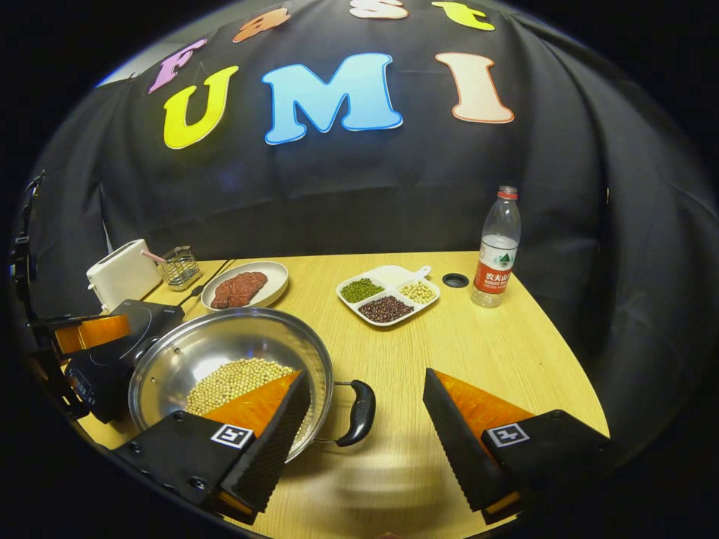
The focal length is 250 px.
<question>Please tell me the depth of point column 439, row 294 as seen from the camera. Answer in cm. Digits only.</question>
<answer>40.8</answer>
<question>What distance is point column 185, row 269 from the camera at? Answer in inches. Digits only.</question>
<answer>21.8</answer>
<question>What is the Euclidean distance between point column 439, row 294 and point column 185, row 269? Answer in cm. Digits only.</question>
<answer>65.7</answer>
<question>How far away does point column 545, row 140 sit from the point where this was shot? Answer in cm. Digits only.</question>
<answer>40.1</answer>
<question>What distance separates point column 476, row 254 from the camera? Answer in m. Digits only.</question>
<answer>0.591</answer>
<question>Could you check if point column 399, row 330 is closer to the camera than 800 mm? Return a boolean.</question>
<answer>True</answer>
